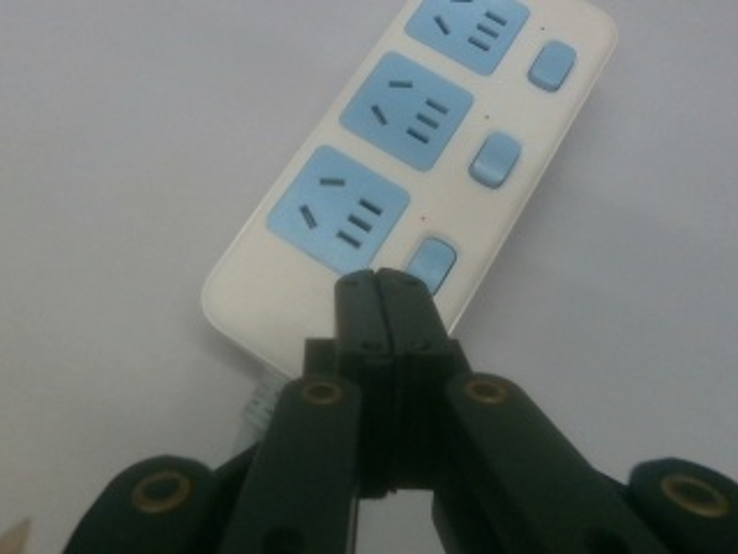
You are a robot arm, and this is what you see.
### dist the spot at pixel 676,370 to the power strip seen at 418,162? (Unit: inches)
4.6 inches.

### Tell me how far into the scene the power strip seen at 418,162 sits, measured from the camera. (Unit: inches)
6.3 inches.

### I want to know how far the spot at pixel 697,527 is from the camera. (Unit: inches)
2.1 inches.

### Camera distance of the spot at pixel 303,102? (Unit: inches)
7.6 inches.

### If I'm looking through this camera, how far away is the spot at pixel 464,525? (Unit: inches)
2.7 inches.

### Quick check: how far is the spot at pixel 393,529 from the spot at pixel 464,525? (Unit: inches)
4.0 inches.

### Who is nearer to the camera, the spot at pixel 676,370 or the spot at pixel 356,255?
The spot at pixel 356,255.

